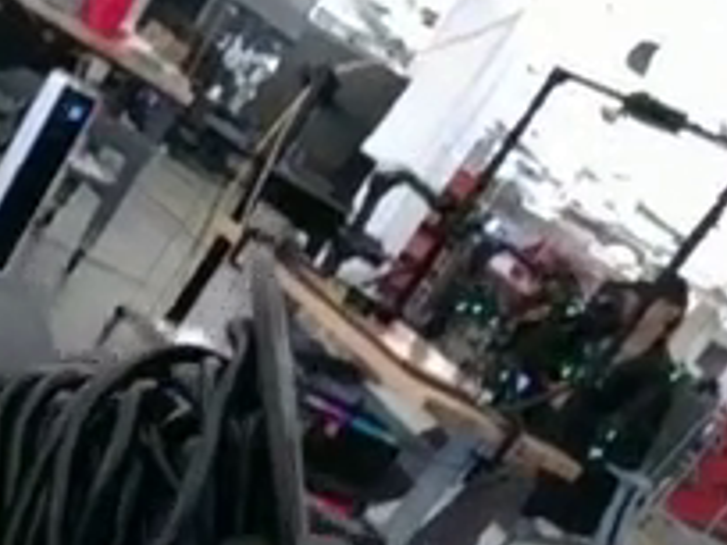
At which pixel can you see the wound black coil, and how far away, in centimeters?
(69, 536), 12.0 centimeters

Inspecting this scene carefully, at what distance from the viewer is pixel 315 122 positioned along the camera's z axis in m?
3.724

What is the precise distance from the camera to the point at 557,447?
11.586 feet

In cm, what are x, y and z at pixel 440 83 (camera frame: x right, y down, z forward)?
(22.2, -59.1, 383.1)

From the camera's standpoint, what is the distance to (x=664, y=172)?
3756 millimetres

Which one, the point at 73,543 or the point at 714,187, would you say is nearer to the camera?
the point at 73,543

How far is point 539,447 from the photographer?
129.80 inches

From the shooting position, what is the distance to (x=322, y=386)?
344.8 centimetres

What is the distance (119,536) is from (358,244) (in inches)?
139.26

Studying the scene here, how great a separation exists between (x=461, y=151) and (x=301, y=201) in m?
0.547

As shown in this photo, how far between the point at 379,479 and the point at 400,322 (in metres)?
0.547

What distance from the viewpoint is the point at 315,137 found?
12.214ft

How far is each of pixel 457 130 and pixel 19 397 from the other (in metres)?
3.752

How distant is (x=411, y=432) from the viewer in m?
3.352

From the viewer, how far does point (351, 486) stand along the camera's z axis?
318.4cm

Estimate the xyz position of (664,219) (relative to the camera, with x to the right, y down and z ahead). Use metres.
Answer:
(0.896, -0.151, 3.749)
